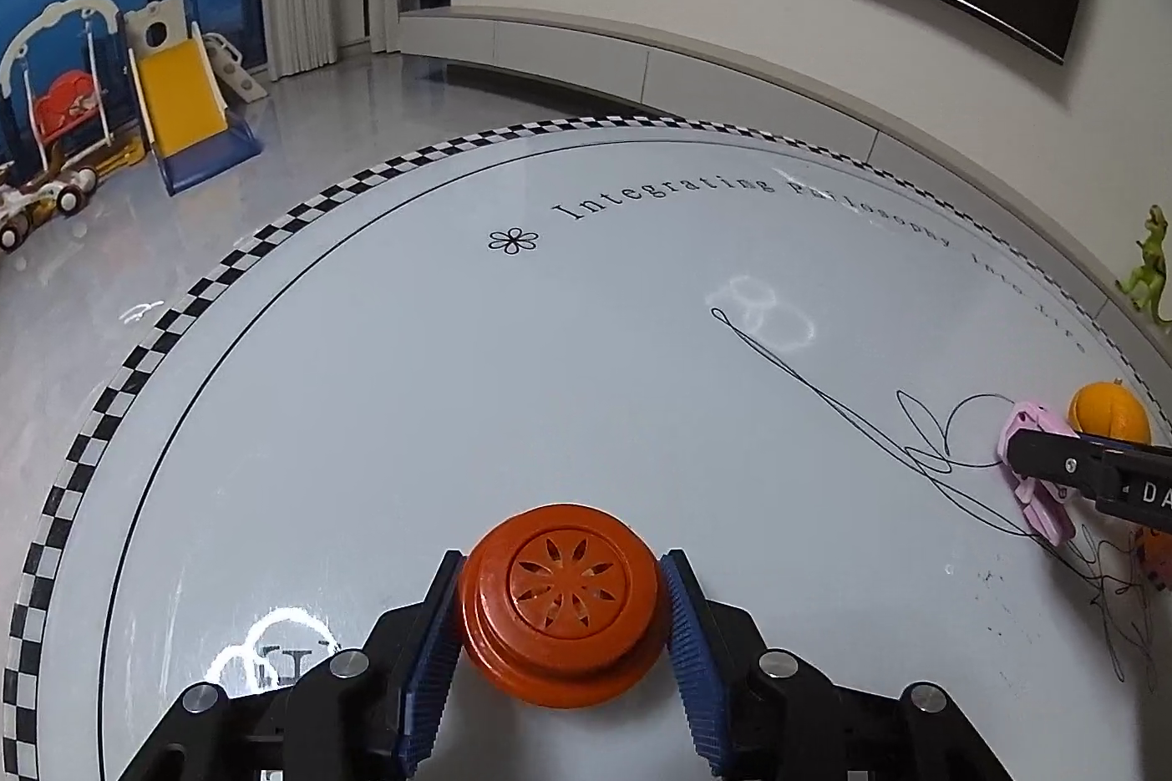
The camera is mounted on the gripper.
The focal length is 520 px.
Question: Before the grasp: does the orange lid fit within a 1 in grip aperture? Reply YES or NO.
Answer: NO

